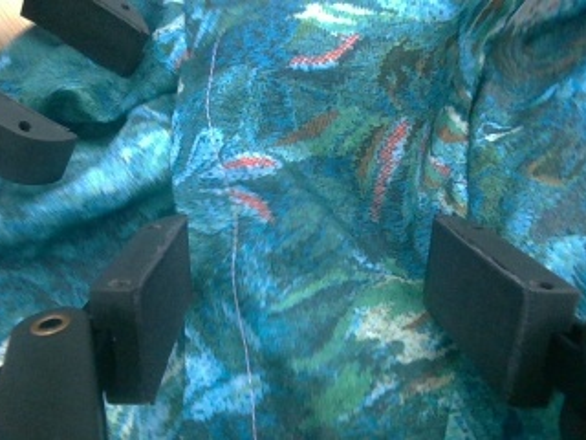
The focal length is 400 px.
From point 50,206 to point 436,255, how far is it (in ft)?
0.388

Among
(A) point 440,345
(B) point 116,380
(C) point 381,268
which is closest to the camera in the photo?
(B) point 116,380

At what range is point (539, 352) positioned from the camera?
2.69 inches

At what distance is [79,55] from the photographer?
14.7 cm

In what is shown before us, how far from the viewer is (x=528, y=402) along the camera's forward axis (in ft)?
0.231

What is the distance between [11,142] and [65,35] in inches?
2.54

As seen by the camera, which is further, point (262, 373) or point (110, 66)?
point (110, 66)

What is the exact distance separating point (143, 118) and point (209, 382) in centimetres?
9.2

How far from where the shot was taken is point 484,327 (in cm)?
7.6

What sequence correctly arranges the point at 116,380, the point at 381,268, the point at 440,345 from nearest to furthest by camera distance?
the point at 116,380 → the point at 440,345 → the point at 381,268

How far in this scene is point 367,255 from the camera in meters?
0.122

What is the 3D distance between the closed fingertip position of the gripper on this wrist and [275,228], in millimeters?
15

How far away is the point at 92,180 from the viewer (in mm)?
129

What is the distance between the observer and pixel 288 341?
111 millimetres

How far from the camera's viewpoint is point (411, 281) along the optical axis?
0.348 ft

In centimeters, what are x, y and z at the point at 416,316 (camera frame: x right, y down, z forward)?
(3.0, 2.3, 9.8)

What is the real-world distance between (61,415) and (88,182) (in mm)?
100

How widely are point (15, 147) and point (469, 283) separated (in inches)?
4.30

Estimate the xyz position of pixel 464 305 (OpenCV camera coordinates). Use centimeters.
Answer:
(3.4, 1.7, 8.2)

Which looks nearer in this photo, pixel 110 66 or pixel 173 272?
pixel 173 272

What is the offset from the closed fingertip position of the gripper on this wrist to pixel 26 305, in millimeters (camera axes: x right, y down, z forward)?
(-86, 20, 6)

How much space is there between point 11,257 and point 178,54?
3.65 inches

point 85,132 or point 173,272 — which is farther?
point 85,132

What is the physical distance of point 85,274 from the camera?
0.125m

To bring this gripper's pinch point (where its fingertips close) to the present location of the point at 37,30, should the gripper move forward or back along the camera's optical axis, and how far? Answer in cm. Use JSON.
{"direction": "forward", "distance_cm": 3.4}

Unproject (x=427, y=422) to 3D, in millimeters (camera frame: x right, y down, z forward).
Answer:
(34, 51, 101)

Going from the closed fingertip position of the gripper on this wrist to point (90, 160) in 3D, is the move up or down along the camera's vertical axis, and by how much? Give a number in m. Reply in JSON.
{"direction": "up", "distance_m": 0.027}
